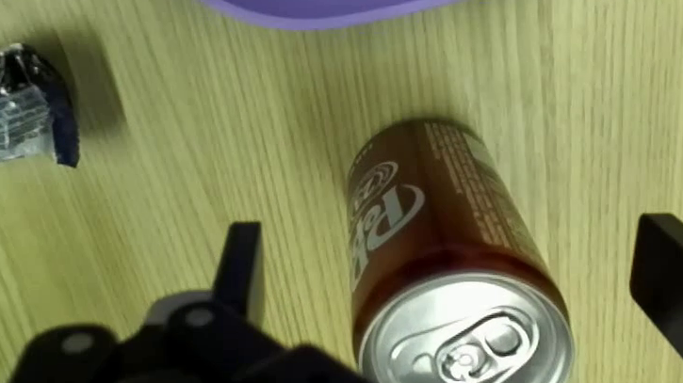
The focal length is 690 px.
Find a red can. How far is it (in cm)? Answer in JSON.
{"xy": [458, 303], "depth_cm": 18.1}
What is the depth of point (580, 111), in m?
0.256
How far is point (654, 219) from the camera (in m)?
0.153
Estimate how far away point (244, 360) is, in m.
0.102
